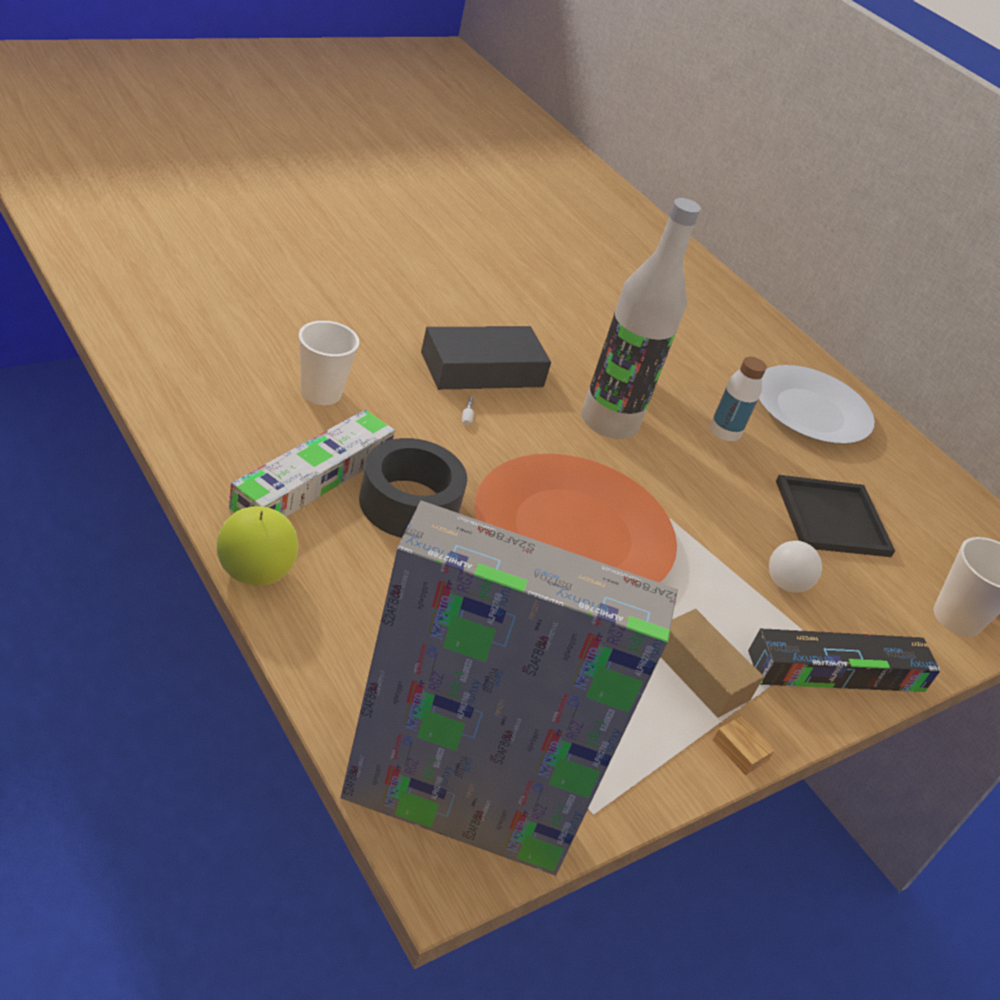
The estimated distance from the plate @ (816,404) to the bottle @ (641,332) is 0.38 metres.
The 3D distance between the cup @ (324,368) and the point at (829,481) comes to 0.63 metres.
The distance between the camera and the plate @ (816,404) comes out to 1.59 metres.
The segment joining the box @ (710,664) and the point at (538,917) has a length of 0.69 metres.
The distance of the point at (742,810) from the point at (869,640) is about 0.75 metres.
